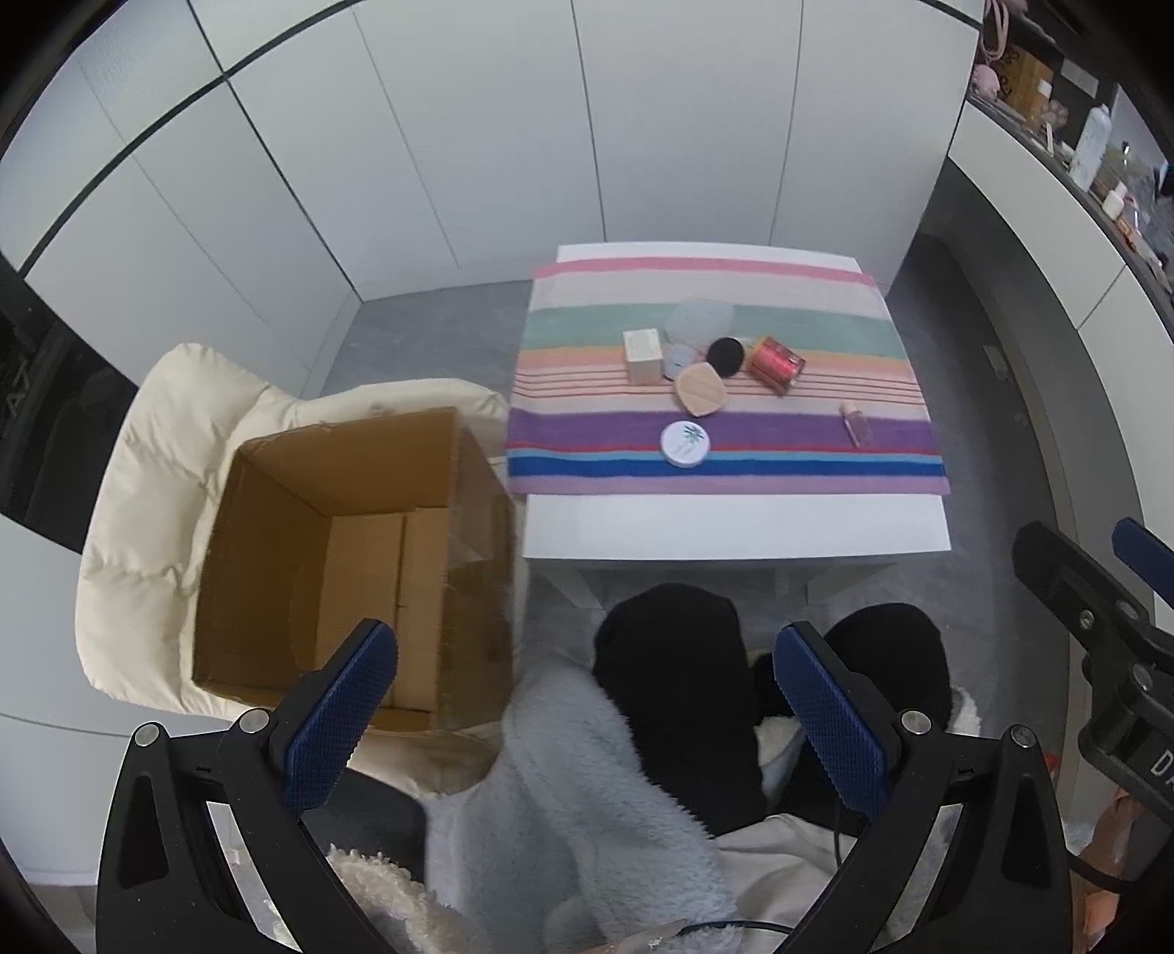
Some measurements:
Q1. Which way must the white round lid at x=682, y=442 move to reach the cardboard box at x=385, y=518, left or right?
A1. left

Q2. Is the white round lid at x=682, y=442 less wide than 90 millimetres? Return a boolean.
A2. True

